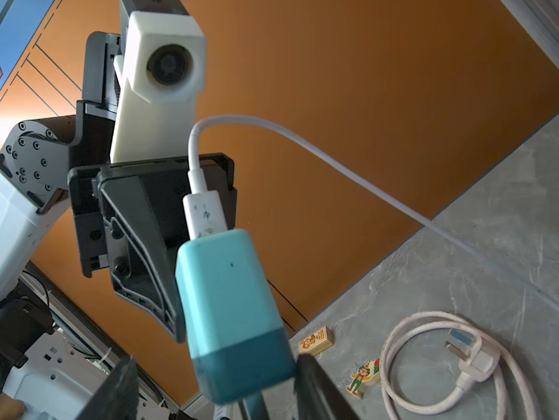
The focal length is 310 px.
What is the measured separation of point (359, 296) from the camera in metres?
0.56

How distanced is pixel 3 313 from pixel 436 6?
2.507 feet

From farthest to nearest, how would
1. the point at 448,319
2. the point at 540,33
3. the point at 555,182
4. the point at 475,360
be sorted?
the point at 540,33 → the point at 555,182 → the point at 448,319 → the point at 475,360

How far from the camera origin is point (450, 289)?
0.46m

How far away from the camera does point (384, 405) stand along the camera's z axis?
0.40 metres

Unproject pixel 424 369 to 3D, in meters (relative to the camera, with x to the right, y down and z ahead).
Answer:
(0.157, 0.168, 0.399)

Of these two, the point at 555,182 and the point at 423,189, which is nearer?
the point at 555,182

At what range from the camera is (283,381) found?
0.09m

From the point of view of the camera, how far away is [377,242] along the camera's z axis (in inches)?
25.86

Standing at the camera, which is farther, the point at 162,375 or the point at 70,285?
the point at 162,375

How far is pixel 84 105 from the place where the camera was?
214mm

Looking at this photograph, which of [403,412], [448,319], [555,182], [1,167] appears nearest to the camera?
[1,167]

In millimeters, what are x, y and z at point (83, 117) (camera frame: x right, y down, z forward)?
(-157, -69, 216)

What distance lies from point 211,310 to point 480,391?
35.4 cm

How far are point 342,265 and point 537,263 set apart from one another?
31.0 centimetres

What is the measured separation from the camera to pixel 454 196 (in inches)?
25.02

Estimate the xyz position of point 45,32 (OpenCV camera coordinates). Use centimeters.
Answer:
(-44.6, -31.8, 49.1)

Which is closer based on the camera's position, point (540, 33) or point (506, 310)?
point (506, 310)

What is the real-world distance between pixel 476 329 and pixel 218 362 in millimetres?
372

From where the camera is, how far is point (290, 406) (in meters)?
0.49

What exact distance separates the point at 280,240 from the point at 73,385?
1.384 feet

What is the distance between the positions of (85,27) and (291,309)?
0.67 metres

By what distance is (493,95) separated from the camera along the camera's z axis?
59.9cm
